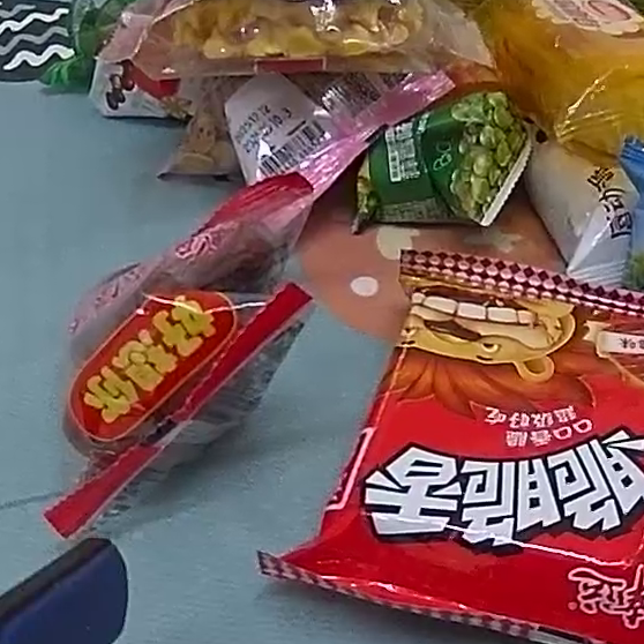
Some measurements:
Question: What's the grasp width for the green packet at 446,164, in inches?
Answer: ~2.1 in

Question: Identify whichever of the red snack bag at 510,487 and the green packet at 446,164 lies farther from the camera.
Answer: the green packet

